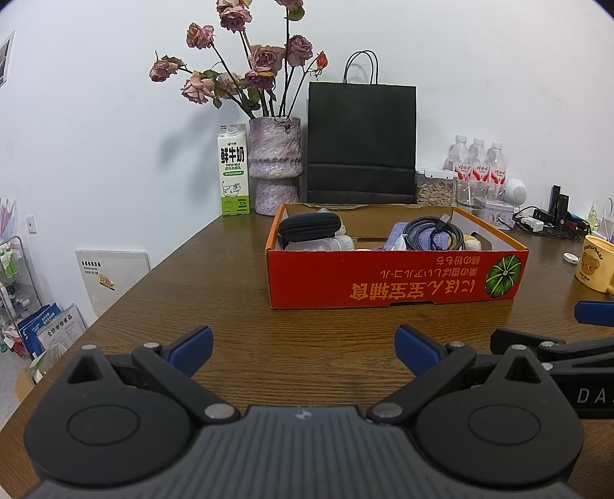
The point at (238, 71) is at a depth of 66 cm.
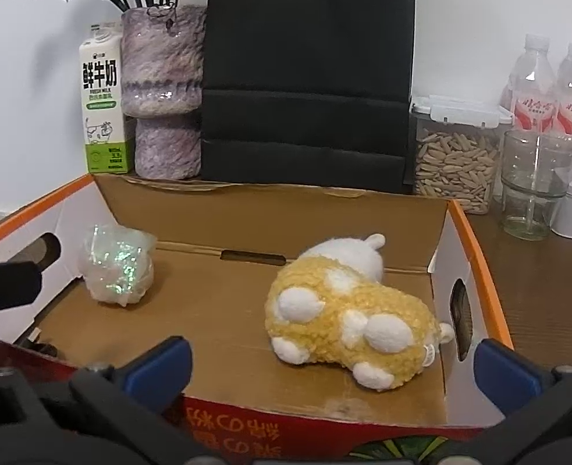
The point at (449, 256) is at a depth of 30 cm.
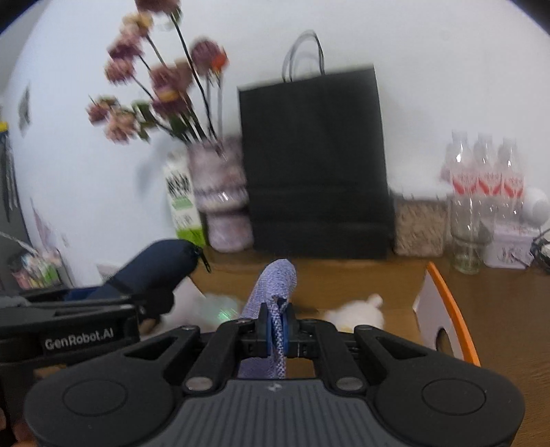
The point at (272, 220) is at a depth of 47 cm.
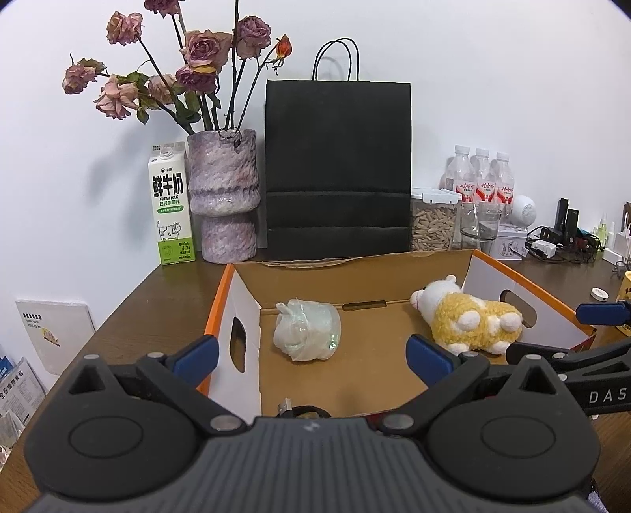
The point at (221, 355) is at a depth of 20 cm.
